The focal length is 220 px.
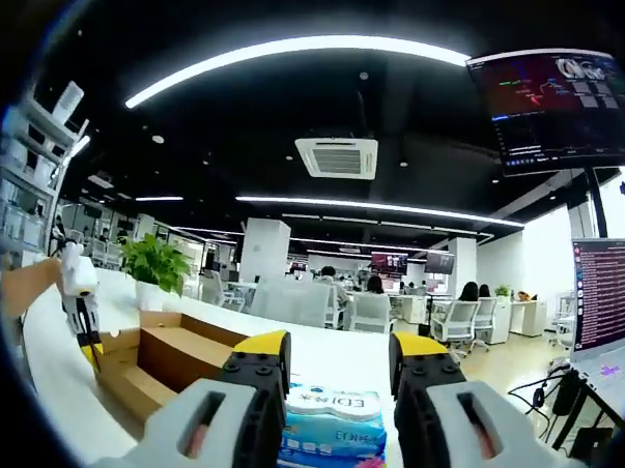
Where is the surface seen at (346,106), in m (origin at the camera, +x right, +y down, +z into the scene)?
(0.338, -1.374, 2.030)

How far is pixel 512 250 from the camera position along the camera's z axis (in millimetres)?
3605

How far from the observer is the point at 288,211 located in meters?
4.93

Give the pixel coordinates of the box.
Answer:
[180,361]

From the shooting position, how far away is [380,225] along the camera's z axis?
4792 mm

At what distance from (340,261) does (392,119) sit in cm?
344.9

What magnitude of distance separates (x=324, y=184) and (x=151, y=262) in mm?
3320

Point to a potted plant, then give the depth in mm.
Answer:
[154, 262], 711 mm

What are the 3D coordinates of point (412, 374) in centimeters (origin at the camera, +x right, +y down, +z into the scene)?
(3.6, 5.3, 6.3)

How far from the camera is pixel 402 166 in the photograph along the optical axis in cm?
267.3

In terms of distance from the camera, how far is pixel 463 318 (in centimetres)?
219.1

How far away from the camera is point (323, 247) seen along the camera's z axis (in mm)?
5020

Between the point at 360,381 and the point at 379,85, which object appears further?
the point at 379,85

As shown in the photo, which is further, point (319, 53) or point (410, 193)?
point (410, 193)

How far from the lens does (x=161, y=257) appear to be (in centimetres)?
73.8

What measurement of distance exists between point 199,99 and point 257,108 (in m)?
0.75

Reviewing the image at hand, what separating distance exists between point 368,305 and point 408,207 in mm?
2340

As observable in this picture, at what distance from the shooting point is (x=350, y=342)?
33.94 inches

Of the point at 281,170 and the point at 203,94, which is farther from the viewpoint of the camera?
the point at 281,170
